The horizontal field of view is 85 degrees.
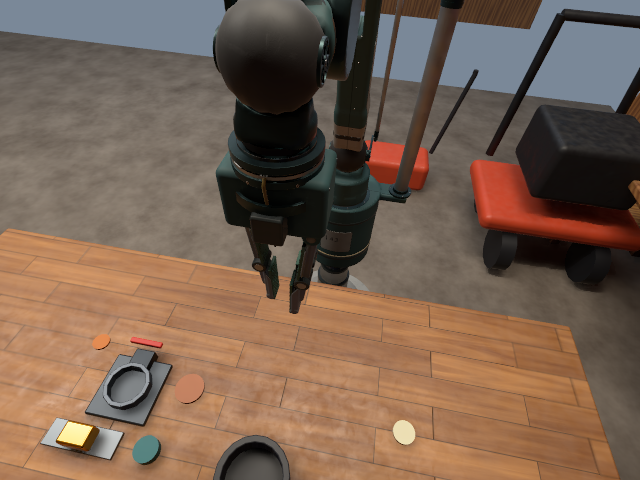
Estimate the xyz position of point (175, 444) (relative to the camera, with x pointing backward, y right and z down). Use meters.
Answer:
(-0.855, -0.352, 0.498)

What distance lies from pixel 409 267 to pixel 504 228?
2.032 ft

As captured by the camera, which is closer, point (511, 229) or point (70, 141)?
point (511, 229)

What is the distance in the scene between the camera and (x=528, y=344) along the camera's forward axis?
1078 millimetres

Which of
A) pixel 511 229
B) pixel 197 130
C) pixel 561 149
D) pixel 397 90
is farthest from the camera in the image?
pixel 397 90

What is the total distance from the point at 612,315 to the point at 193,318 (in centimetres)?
245.9

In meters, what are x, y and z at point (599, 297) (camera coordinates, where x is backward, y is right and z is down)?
(-2.254, 1.795, 0.369)

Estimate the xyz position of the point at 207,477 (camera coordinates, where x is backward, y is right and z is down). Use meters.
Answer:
(-0.813, -0.261, 0.551)

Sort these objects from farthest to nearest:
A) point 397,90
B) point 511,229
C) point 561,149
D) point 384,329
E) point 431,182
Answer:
point 397,90, point 431,182, point 511,229, point 561,149, point 384,329

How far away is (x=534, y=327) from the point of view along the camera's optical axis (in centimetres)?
111.8

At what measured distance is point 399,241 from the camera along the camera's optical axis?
250.4 centimetres

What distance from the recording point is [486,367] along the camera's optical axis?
1022 millimetres

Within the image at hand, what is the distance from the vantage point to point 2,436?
33.46 inches

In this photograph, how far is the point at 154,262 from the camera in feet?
4.011

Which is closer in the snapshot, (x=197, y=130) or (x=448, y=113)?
(x=197, y=130)

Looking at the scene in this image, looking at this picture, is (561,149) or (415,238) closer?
(561,149)

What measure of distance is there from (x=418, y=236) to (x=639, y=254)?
5.017 feet

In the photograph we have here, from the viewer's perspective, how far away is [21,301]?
1097 millimetres

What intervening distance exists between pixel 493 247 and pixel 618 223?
27.75 inches

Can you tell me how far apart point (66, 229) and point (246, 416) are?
2256 mm

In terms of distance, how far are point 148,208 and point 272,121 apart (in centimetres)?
263.6

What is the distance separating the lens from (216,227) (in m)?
2.514

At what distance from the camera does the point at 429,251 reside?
245.3 centimetres
